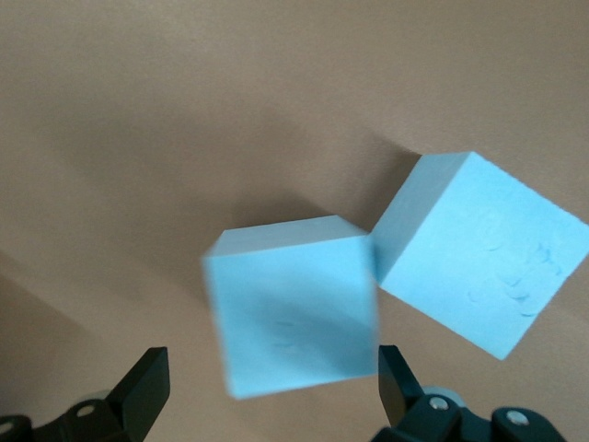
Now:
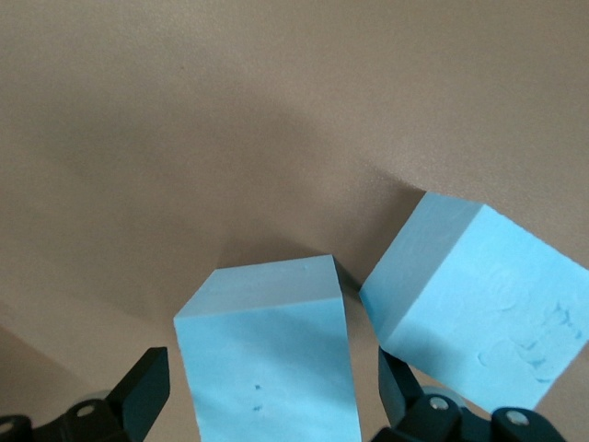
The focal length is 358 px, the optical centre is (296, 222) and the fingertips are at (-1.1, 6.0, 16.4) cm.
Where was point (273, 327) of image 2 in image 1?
[295, 264]
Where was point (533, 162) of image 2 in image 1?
[521, 126]
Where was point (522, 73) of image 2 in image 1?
[511, 42]
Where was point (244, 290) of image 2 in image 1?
[262, 239]
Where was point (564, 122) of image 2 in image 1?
[551, 87]
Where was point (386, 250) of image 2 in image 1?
[385, 210]
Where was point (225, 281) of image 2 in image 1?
[240, 235]
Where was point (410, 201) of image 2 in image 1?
[407, 164]
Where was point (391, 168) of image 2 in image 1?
[389, 133]
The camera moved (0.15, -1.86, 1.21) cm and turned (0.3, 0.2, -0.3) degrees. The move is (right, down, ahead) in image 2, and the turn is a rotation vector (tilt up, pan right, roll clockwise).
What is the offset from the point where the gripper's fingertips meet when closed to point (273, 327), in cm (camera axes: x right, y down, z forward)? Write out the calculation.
In image 1: (295, 264)
Lens distortion: small
With the camera's turn undone = (295, 264) rotated by (-0.3, -0.2, 0.3) degrees = (294, 266)
Parallax in y = 266 - 327 = -61 px
Pixels from centre = 266 - 222 = 44 px
Depth = (focal length * move down - pixels from centre * move ahead) / parallax = (358 * (-1.86) - 44 * 1.21) / (-61) = (-665.88 - 53.24) / (-61) = -719.12 / (-61) = 11.8 cm
Right of the camera = (x - centre x) * depth / focal length = (273 - 296) * 11.8 / 358 = -0.8 cm
Down from the camera = (y - centre y) * depth / focal length = (327 - 222) * 11.8 / 358 = 3.5 cm
Offset = (right, down, depth) - fingertips = (-0.8, 3.5, 11.8) - (-1.1, 6.0, 16.4) = (0.3, -2.5, -4.6) cm
Would closing now pinch that exact spot? no
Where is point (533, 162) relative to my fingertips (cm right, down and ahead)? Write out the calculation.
In image 1: (521, 126)
Lens distortion: small
With the camera's turn undone = (521, 126) rotated by (-0.3, -0.2, 0.3) degrees = (519, 129)
Parallax in y = 129 - 162 = -33 px
Pixels from centre = 129 - 222 = -93 px
Depth = (focal length * move down - pixels from centre * move ahead) / parallax = (358 * (-1.86) - (-93) * 1.21) / (-33) = (-665.88 - (-112.53)) / (-33) = -553.35 / (-33) = 16.8 cm
Right of the camera: about 11.3 cm
Down from the camera: about -2.9 cm
Offset = (right, down, depth) - fingertips = (11.3, -2.9, 16.8) - (-1.1, 6.0, 16.4) = (12.4, -8.9, 0.4) cm
Would closing now pinch that exact spot? no
